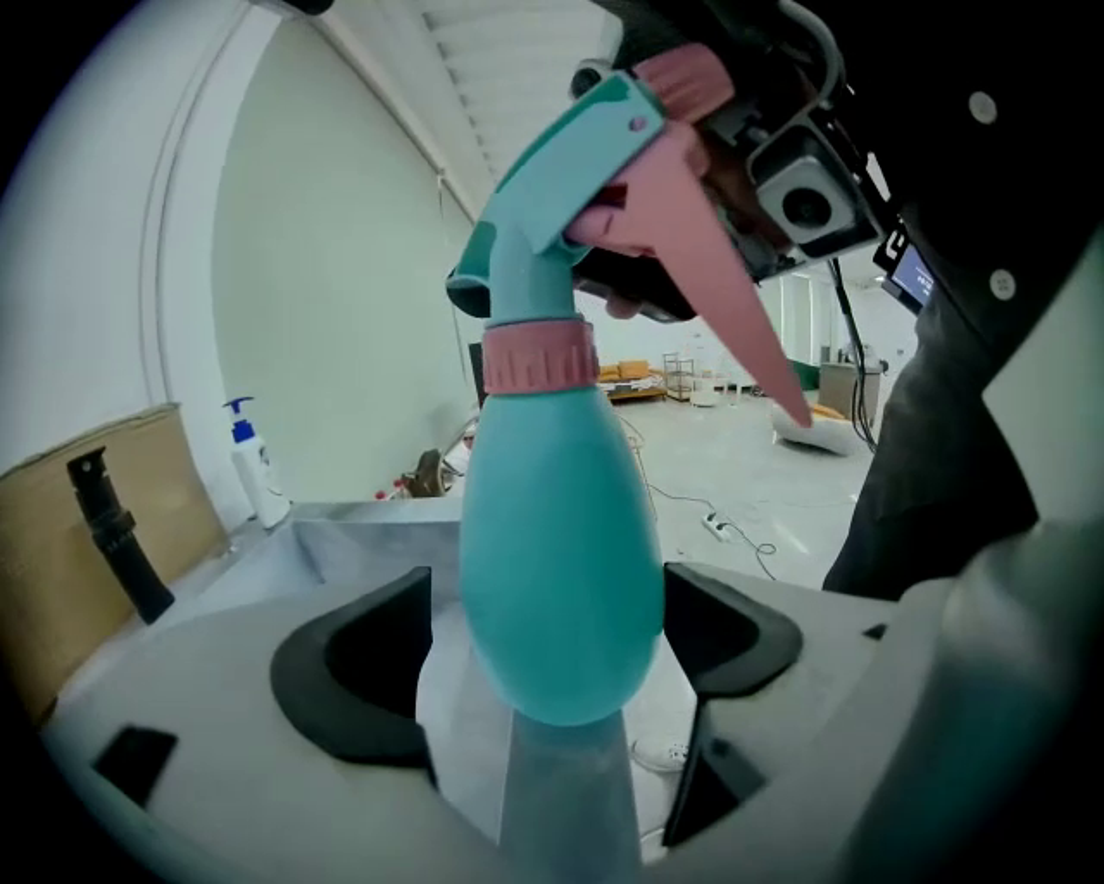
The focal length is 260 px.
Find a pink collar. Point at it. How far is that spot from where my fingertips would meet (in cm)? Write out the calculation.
Where the fingertips would meet: pixel (573, 559), depth ≈ 11.0 cm
Pink collar: pixel (537, 359), depth ≈ 6.8 cm
Ahead = object depth − fingertip depth = 6.8 − 11.0 = -4.2 cm
Right of the fingertips ≈ -1.3 cm
Down from the fingertips ≈ -7.5 cm
Total distance = √(ahead² + right² + down²) = √((-4.2)² + (-1.3)² + (-7.5)²) = 8.7 cm
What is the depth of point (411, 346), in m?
1.255
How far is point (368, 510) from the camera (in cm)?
27.7
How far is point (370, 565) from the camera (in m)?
0.271
